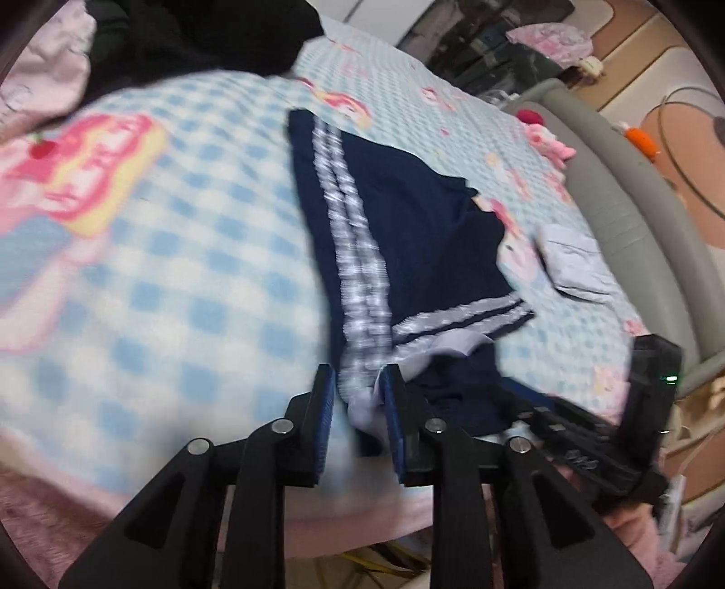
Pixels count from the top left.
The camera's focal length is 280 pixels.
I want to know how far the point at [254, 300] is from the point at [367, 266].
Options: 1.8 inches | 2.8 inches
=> 2.8 inches
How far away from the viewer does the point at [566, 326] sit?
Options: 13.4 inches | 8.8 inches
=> 13.4 inches
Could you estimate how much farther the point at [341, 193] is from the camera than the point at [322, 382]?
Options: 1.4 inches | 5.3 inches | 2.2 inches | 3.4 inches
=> 3.4 inches
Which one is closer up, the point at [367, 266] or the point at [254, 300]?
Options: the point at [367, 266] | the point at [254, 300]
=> the point at [254, 300]
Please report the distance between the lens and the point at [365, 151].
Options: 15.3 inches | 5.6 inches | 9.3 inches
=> 9.3 inches
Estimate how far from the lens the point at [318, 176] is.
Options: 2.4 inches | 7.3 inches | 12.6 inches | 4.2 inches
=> 7.3 inches
